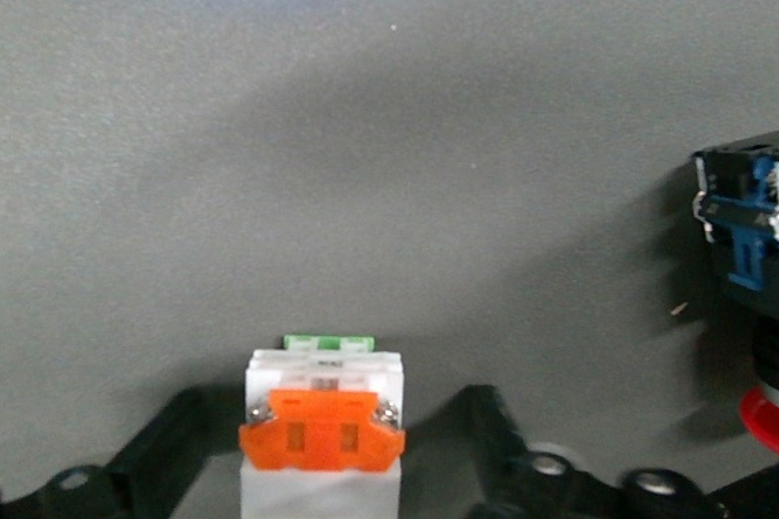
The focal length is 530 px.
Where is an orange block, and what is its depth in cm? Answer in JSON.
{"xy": [321, 430], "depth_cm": 11.9}
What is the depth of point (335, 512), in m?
0.124
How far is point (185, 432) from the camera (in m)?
0.141
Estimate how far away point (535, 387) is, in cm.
15.1
